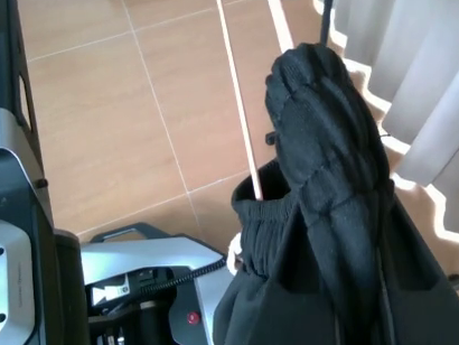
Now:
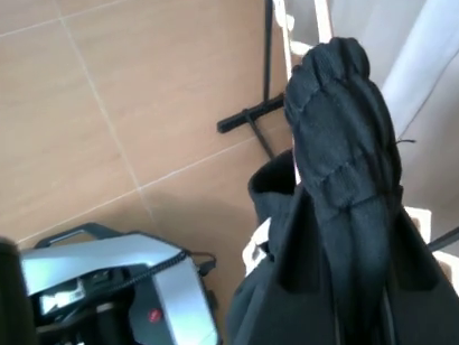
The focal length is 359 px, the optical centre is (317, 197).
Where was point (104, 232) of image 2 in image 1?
[153, 232]
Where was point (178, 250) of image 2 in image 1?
[220, 256]
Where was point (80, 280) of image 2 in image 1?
[127, 276]
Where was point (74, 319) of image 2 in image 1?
[119, 313]
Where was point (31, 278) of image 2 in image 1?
[86, 270]
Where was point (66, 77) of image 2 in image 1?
[132, 85]
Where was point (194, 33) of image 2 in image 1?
[251, 48]
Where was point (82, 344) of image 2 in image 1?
[123, 338]
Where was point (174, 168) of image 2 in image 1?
[222, 176]
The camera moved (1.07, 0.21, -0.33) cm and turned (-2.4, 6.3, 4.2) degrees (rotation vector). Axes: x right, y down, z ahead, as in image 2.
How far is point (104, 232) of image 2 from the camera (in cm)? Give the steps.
Match in image 1: (153, 232)
Lens distortion: small
With the camera's turn undone = (153, 232) rotated by (2.4, -6.3, -4.2) degrees = (106, 233)
Disparity in x = 106 − 104 = 2 px, too small to triangulate
Estimated depth ≈ 95.8 cm
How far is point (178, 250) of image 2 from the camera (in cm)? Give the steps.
Match in image 1: (220, 256)
Lens distortion: small
With the camera's turn undone = (220, 256) rotated by (2.4, -6.3, -4.2) degrees = (181, 251)
Disparity in x = 181 − 178 = 3 px, too small to triangulate
Estimated depth ≈ 94.8 cm
